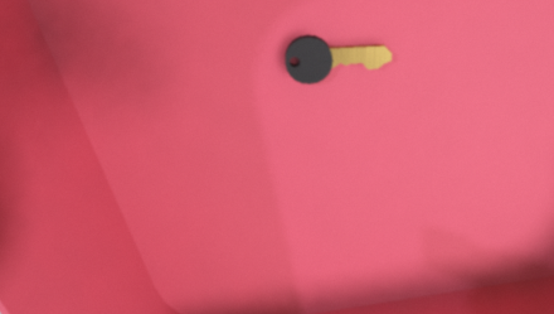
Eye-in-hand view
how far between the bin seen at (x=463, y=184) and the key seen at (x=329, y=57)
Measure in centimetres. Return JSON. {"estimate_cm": 9.0}
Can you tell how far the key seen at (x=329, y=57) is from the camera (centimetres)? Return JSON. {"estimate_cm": 19.5}
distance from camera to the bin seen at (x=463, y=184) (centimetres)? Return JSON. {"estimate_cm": 22.8}
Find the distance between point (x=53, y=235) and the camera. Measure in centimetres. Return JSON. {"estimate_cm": 17.7}
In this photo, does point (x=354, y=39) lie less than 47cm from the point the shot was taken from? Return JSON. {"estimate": true}
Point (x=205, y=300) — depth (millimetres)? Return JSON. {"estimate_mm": 263}
